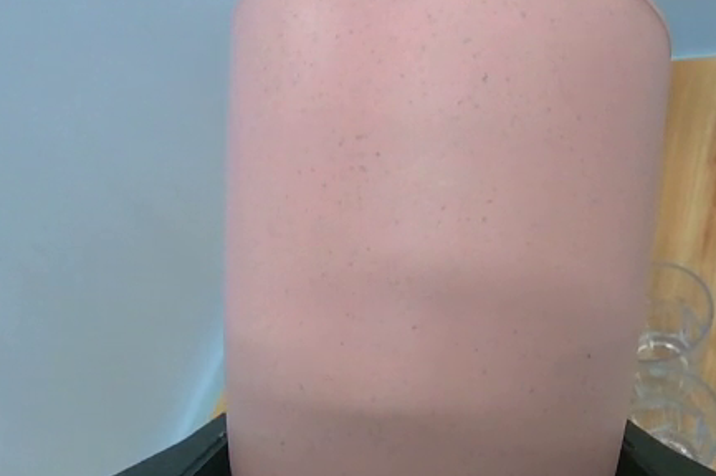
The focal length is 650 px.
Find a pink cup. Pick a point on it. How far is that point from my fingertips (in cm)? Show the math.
Where the fingertips would meet: at (424, 419), depth ≈ 14.9 cm
Pink cup: at (448, 95), depth ≈ 7.7 cm
Forward = object depth - fingertip depth = 7.7 - 14.9 = -7.2 cm
Right of the fingertips ≈ 0.3 cm
Down from the fingertips ≈ -4.9 cm
Straight-line distance = sqrt(forward^2 + right^2 + down^2) = sqrt((-7.2)^2 + 0.3^2 + (-4.9)^2) = 8.7 cm
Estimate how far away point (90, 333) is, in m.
0.56
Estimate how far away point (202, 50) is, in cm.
64.8
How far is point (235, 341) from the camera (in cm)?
9.6
